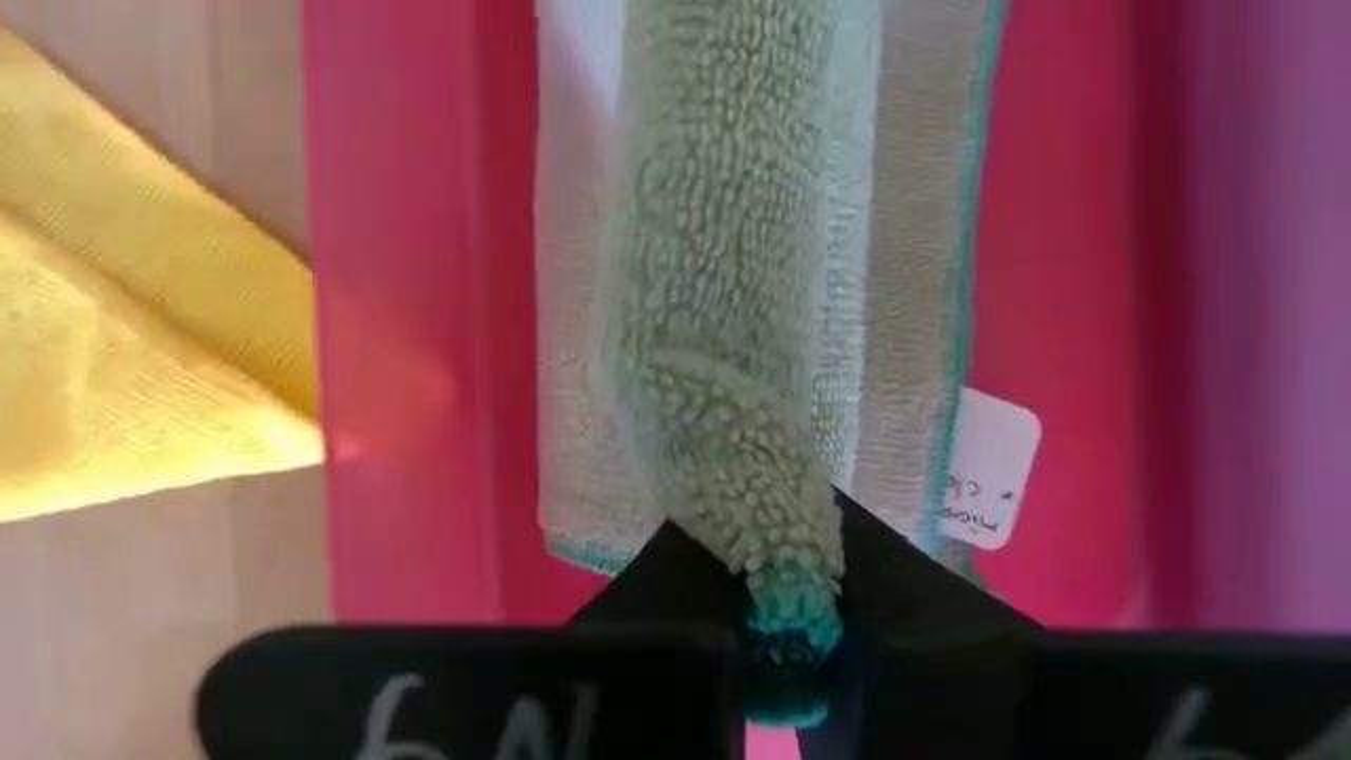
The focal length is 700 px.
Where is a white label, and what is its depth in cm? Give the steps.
Pixel: (997, 440)
Edge pixels: (964, 540), (1004, 403)
Size in the image = √((1004 − 964)² + (540 − 403)²) = 143 px
Physical size ≈ 3.6 cm
Depth = focal length × physical size ÷ size in the image = 700 × 3.6 ÷ 143 = 17.6 cm
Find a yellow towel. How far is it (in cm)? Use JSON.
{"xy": [157, 298], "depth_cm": 16.6}
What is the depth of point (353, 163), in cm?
17.3
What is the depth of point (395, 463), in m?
0.175
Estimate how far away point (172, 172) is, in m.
0.170
